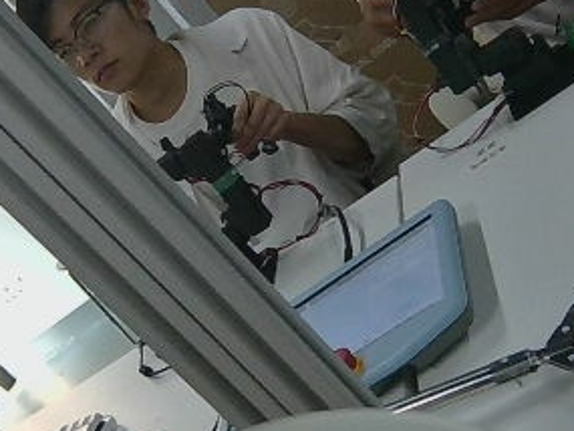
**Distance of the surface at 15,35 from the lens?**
~43.7 centimeters.

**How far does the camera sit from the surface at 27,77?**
~43.5 centimeters.

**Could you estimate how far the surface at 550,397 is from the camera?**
~69.2 centimeters.

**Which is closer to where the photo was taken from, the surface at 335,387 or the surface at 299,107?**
The surface at 335,387.

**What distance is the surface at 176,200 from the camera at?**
~48.3 centimeters.

